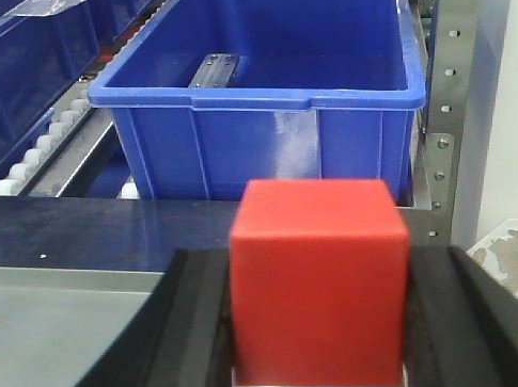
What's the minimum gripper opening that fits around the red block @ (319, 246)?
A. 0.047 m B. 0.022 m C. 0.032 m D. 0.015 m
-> C. 0.032 m
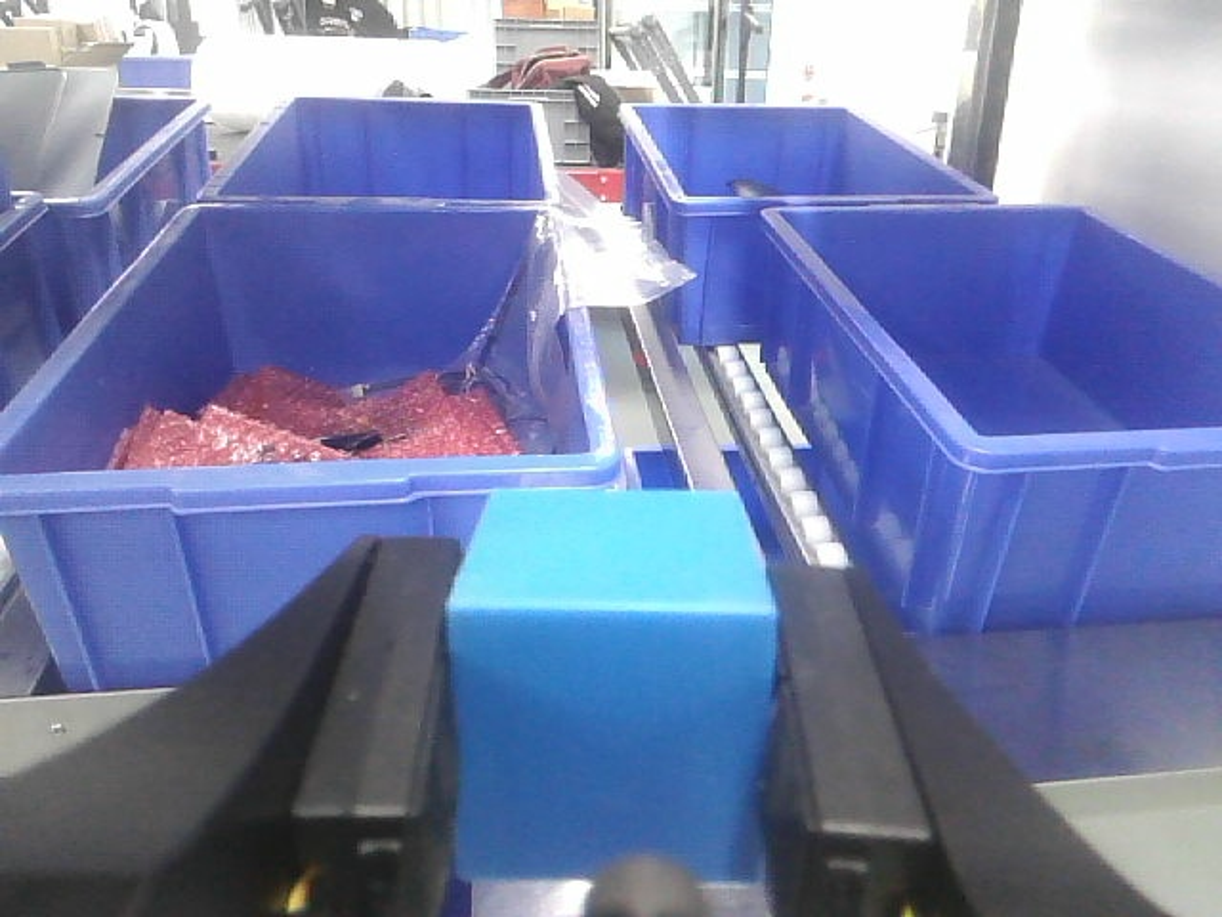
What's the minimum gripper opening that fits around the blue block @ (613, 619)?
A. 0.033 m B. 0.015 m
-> A. 0.033 m
